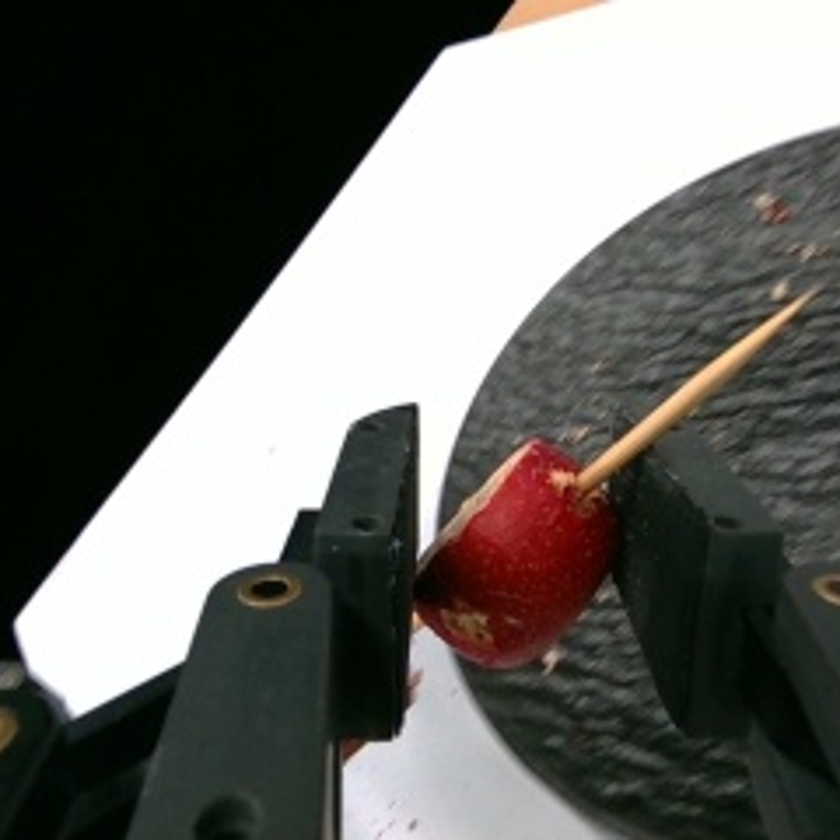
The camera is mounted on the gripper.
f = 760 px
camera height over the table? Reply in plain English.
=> It's 18.1 cm up.
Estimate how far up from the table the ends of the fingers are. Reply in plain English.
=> The tips are 10.7 cm up.
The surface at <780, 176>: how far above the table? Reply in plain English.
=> Its height is 1.9 cm.
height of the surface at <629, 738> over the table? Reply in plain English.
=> Its height is 1.6 cm.
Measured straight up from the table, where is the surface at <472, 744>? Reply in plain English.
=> It's 0.0 cm up.
